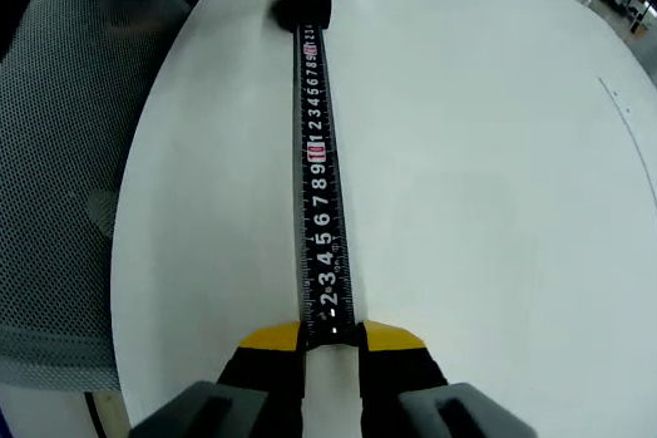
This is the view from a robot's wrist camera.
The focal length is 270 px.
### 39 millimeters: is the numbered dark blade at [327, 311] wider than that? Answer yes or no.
no

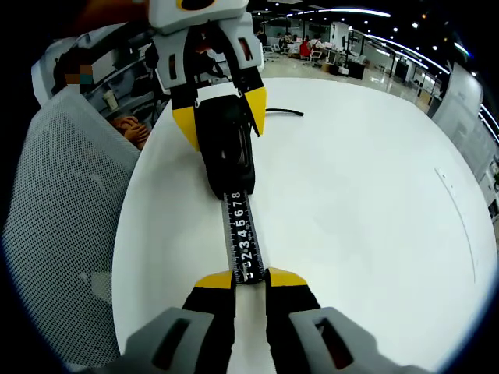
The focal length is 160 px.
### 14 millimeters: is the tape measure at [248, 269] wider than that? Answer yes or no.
yes

